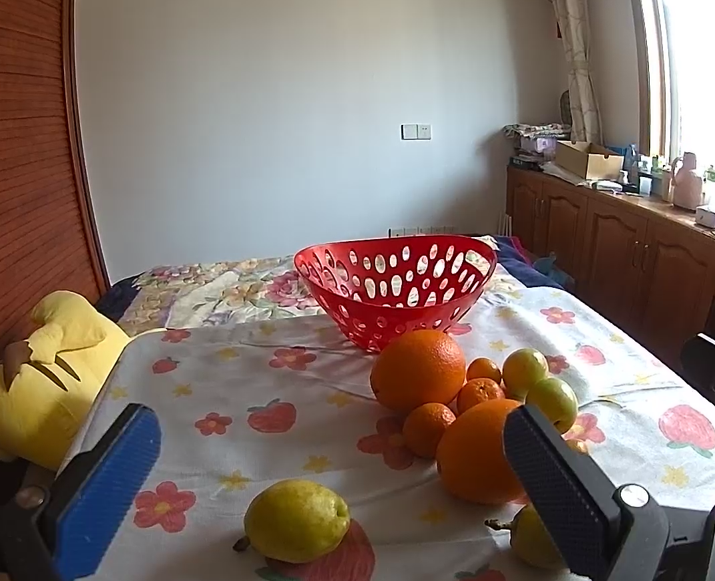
What depth would a depth sensor at the camera report for the surface at [284, 8] in feet?
Answer:
5.7 ft.
I'm trying to tell which is farther from the camera, the surface at [341, 218] or the surface at [151, 543].
Answer:
The surface at [341, 218].
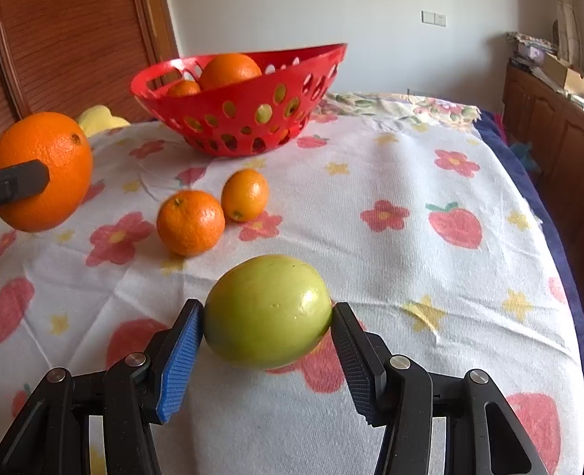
What depth would a depth sensor at the camera report for the surface at [395, 6] in feet?
Answer:
4.2 ft.
I'm trying to tell which is farther from the camera, the surface at [400, 288] or the surface at [77, 97].
Answer:
The surface at [77, 97].
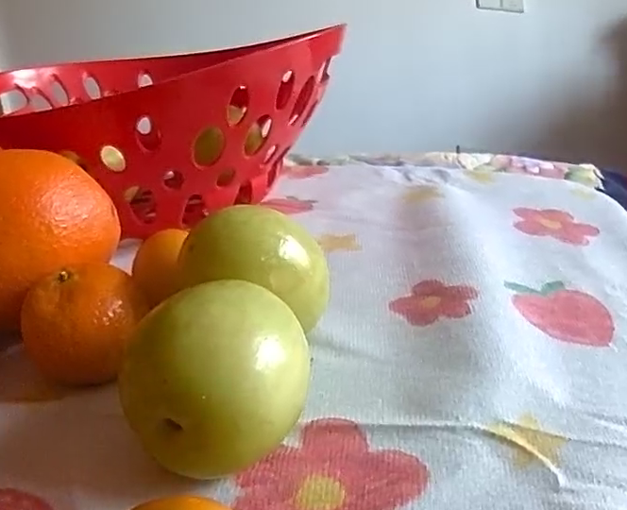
What depth would a depth sensor at the camera report for the surface at [232, 84] in feet?
Answer:
0.8 ft.
I'm trying to tell which is farther from the camera, the surface at [264, 100] or the surface at [91, 280].
Answer:
The surface at [264, 100].
